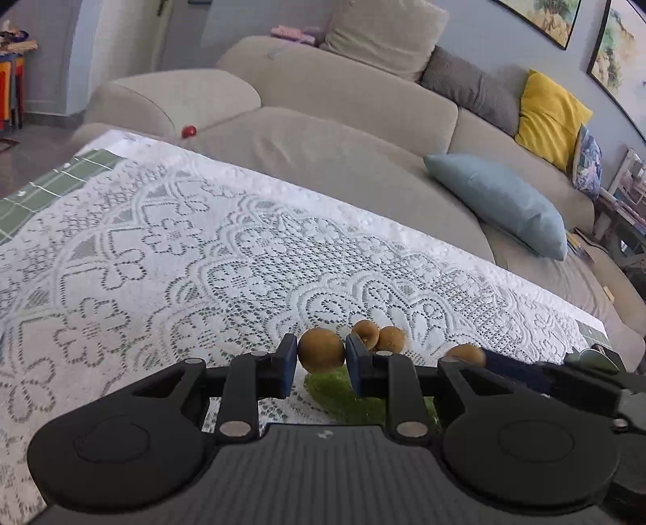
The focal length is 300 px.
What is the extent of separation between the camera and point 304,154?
590 millimetres

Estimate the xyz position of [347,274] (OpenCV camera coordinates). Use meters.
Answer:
(0.025, 0.005, 0.334)

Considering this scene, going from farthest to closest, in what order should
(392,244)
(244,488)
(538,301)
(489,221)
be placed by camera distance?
1. (489,221)
2. (538,301)
3. (392,244)
4. (244,488)

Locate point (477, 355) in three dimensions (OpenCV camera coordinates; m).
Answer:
(0.092, 0.052, 0.160)

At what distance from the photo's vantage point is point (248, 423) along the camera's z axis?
0.209 feet

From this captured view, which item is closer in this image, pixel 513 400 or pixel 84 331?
pixel 513 400

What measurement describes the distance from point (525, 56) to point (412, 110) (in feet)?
2.415

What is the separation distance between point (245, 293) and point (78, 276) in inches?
6.40

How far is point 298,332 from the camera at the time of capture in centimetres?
25.0

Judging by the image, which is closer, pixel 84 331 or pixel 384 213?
pixel 84 331

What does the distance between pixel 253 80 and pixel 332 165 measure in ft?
2.362

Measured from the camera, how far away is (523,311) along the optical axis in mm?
409

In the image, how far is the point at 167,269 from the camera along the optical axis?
25.1 cm

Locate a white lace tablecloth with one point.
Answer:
(170, 250)

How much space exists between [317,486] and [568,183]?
64.21 inches

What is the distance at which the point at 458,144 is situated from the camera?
3.472 feet

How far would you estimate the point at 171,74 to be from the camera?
640 millimetres

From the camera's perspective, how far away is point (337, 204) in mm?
465
